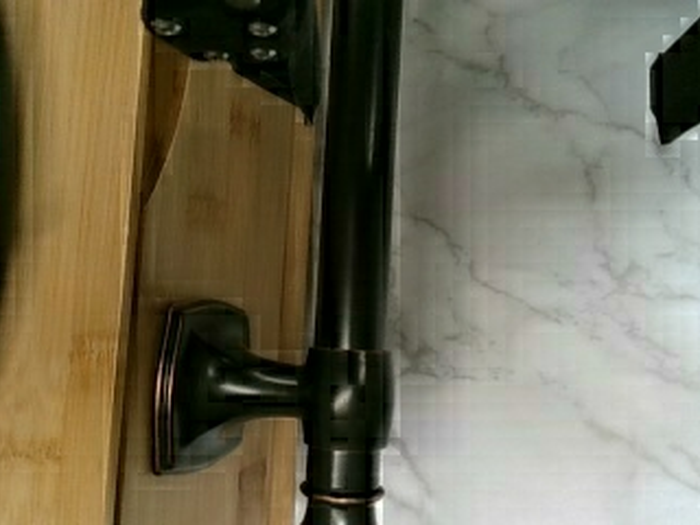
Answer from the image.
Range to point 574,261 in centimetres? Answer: 26.4cm or so.
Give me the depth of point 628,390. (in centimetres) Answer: 25.4cm from the camera.
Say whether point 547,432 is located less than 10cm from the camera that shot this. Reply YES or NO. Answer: NO
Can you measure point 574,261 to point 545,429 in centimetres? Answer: That's roughly 6.6cm.
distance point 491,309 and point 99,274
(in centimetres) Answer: I get 15.8cm.
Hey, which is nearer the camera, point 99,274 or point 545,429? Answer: The nearer one is point 99,274.
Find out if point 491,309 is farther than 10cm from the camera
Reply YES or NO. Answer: YES
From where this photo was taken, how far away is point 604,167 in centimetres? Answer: Its depth is about 26.3cm.
